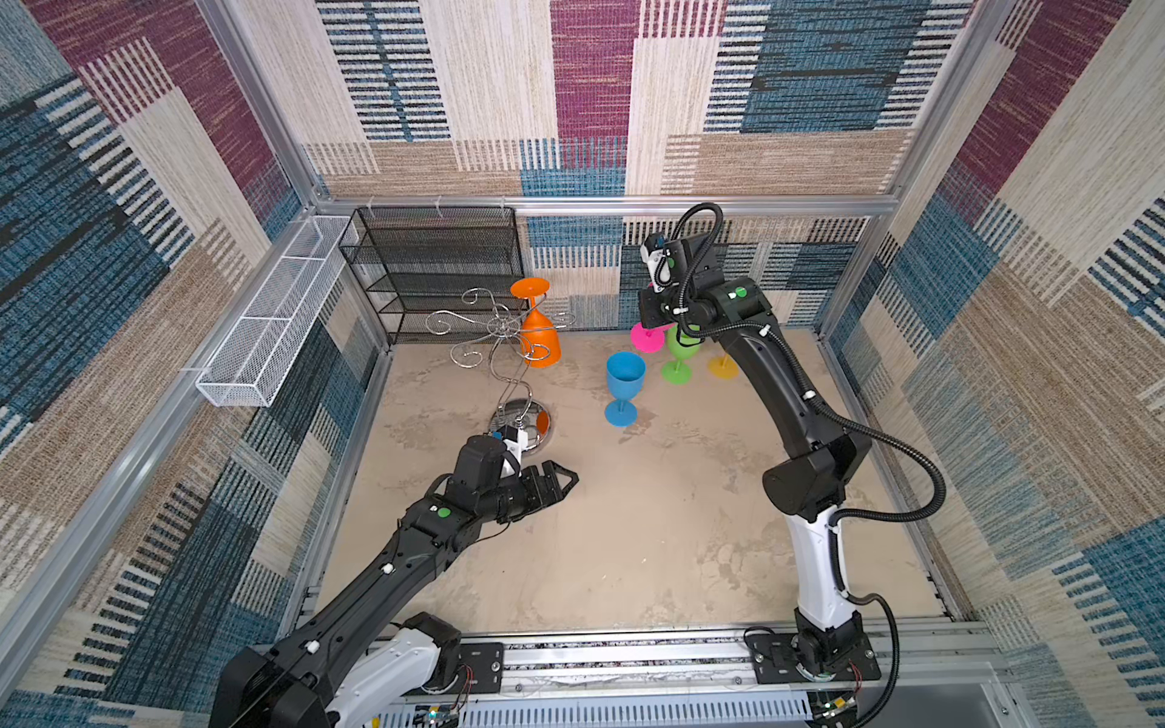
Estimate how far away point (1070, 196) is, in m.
0.634
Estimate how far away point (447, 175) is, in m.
0.928
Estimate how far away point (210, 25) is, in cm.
70.6
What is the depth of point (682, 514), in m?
0.927
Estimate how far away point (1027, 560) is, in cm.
71.0
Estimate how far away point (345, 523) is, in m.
0.927
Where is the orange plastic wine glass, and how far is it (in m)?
(540, 343), 0.936 m
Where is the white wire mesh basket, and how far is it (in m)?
(253, 363), 0.718 m
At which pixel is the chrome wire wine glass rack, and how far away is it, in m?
(505, 331), 0.797 m
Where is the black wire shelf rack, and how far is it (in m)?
(428, 274), 1.122 m
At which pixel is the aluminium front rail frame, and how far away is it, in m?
(557, 680), 0.735 m
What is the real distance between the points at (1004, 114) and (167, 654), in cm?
146.0
